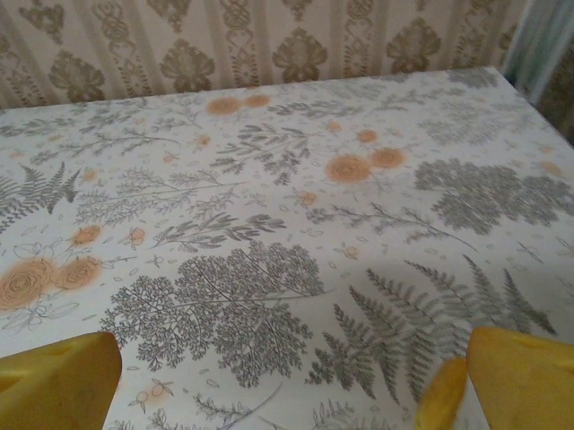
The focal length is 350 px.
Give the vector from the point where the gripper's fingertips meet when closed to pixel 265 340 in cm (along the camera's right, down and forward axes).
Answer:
(-1.6, 4.5, 13.1)

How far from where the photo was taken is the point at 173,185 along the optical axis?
0.33m

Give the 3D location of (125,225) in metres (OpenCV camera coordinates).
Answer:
(-0.141, 0.009, 0.299)

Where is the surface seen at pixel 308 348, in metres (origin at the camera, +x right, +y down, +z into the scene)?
(0.012, 0.084, 0.220)

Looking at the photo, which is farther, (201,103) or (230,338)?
(201,103)

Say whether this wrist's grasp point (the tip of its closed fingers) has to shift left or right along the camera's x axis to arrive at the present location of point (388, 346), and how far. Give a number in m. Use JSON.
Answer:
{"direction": "right", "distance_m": 0.060}

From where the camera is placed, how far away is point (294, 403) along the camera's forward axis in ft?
0.65

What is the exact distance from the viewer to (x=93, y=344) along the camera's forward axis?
83 millimetres

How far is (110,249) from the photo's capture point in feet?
0.93

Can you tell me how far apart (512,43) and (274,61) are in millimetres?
300

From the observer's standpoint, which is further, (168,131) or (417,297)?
(168,131)

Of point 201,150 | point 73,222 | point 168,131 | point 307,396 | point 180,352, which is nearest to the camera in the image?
point 307,396

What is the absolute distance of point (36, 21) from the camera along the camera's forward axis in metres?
0.39

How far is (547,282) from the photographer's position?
0.24 meters

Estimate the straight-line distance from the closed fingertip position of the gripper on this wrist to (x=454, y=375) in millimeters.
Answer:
118

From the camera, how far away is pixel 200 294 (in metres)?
0.25

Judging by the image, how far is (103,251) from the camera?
28.1cm

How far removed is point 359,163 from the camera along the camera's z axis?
332 mm

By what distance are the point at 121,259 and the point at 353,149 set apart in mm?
232

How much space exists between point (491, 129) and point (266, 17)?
27.5 centimetres

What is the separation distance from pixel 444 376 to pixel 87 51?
0.49 m

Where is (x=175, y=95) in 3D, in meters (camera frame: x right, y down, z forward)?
(-0.144, -0.151, 0.440)

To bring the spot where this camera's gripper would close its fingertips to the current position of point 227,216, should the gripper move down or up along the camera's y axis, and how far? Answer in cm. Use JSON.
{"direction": "up", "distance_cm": 3.4}

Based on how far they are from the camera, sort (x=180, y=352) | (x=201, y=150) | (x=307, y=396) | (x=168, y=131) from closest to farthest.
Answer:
(x=307, y=396)
(x=180, y=352)
(x=201, y=150)
(x=168, y=131)

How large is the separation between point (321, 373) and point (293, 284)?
0.06 metres

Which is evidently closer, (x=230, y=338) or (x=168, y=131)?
(x=230, y=338)

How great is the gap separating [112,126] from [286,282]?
0.965ft
